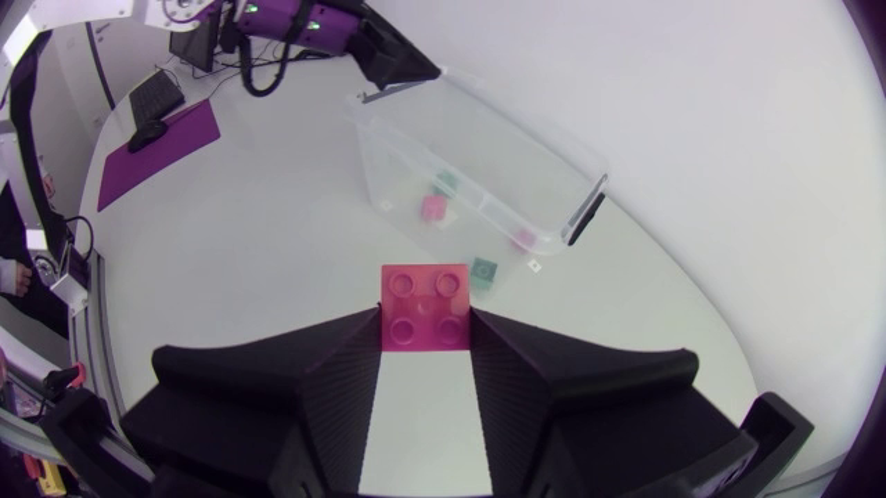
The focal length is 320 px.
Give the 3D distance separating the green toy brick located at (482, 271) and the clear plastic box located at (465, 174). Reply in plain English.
The straight-line distance between the green toy brick located at (482, 271) and the clear plastic box located at (465, 174) is 0.181 m.
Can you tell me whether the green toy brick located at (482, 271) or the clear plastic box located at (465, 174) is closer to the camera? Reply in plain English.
Between the clear plastic box located at (465, 174) and the green toy brick located at (482, 271), the nearer to the camera turns out to be the green toy brick.
